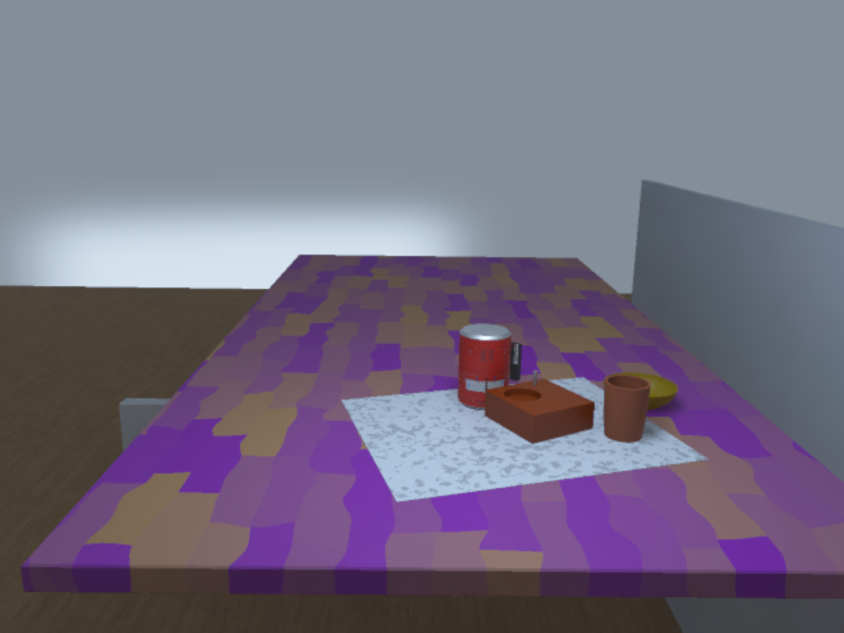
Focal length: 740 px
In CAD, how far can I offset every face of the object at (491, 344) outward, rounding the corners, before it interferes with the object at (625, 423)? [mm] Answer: 144 millimeters
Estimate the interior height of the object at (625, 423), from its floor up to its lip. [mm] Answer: 68 millimeters
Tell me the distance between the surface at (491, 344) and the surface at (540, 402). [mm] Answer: 107 millimeters
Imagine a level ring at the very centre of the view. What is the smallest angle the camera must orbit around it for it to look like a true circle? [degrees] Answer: 75°
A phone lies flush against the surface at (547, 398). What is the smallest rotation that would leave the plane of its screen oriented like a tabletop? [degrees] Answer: 1°
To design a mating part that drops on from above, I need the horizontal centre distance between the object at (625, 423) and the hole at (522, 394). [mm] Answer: 136 millimeters
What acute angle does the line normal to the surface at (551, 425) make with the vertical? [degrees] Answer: 90°
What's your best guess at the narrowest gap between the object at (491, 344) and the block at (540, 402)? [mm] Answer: 8 millimeters
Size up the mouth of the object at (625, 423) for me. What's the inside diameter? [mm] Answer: 51 millimeters
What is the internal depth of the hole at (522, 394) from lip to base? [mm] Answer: 10 millimeters
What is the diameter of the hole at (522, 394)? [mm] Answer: 51 millimeters
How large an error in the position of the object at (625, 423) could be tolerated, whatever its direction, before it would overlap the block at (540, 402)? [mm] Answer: 13 millimeters
